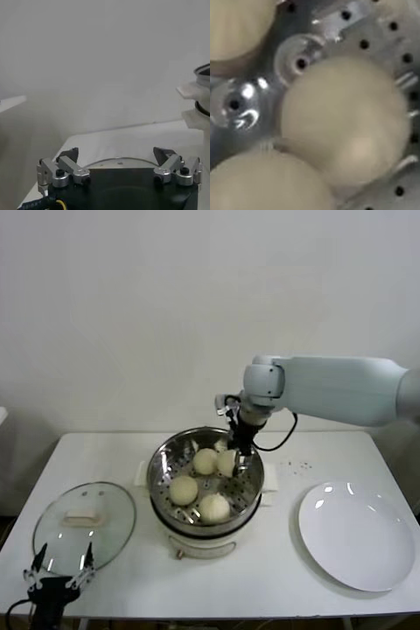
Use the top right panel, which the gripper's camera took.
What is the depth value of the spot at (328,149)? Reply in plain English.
The spot at (328,149) has a depth from the camera of 24.8 cm.

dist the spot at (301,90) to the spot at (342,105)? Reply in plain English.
distance from the spot at (301,90) to the spot at (342,105) is roughly 2.8 cm

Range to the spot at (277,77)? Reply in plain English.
The distance from the camera to the spot at (277,77) is 28.5 cm.

